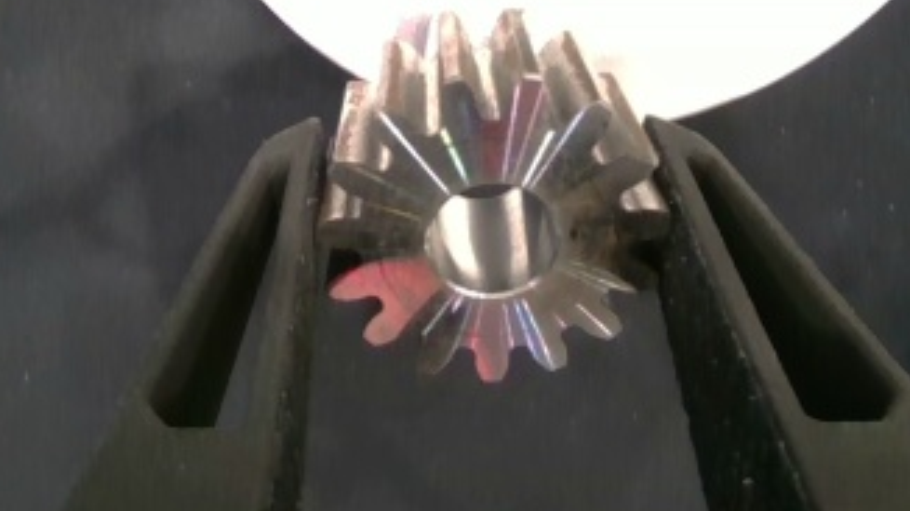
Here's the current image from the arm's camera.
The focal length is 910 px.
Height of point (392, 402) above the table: 0mm
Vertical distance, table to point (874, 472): 101mm
